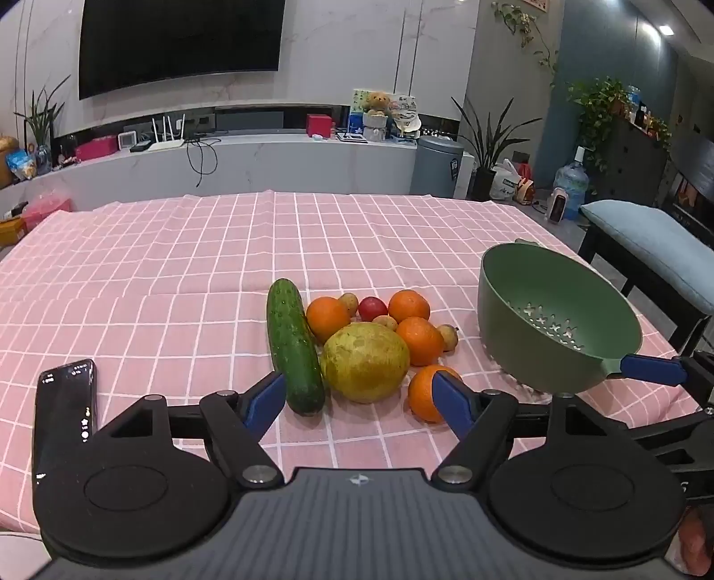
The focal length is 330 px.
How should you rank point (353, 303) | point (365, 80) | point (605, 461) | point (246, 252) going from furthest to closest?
point (365, 80) > point (246, 252) > point (353, 303) > point (605, 461)

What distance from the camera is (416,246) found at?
49.1 centimetres

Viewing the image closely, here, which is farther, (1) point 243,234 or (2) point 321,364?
(1) point 243,234

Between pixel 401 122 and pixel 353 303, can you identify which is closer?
pixel 353 303

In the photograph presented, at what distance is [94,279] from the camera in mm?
340

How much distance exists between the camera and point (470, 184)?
1.965m

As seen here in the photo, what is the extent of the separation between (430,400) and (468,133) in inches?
83.33

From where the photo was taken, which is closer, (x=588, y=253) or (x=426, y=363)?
(x=426, y=363)

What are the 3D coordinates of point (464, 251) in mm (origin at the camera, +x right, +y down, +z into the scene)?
(165, -71, 502)

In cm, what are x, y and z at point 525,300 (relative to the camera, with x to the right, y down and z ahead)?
(21.0, 0.4, 38.4)

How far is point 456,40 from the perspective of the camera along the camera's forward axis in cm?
152.6

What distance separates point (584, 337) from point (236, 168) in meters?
1.661

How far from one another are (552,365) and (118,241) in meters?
0.594

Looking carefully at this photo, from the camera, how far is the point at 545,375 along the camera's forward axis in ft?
0.810

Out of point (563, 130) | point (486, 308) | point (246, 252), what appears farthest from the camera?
point (563, 130)

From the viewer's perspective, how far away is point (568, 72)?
166.1 cm

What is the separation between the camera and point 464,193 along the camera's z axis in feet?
6.307

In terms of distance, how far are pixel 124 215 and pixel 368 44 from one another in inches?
65.87

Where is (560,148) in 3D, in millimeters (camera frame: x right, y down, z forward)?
(1584, -1168, 2078)

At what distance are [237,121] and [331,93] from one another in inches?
22.02

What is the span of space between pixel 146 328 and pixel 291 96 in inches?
68.78

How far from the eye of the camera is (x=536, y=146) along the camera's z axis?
2.056 meters

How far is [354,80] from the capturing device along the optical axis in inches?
63.20
